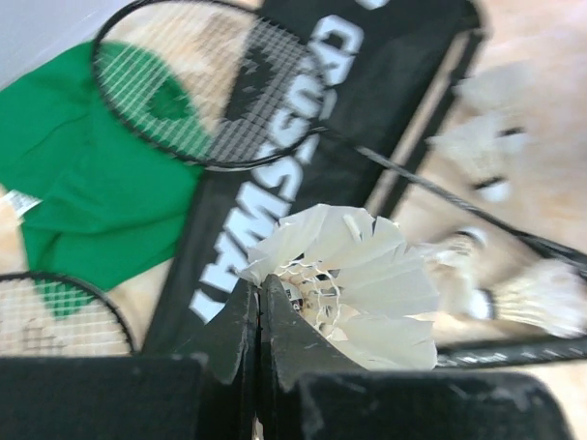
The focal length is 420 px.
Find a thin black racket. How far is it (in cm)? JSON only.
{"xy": [212, 82], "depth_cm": 42.1}
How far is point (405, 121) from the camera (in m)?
0.431
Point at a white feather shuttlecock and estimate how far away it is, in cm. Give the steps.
Position in the image: (536, 299)
Endpoints: (526, 323), (540, 260)
Apparent span = √((540 - 526)² + (323 - 260)²) = 65 px
Physical span ≈ 5.6 cm
Depth = focal length × physical span / apparent span = 420 × 5.6 / 65 = 36.2 cm
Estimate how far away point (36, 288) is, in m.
0.367
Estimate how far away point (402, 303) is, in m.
0.142
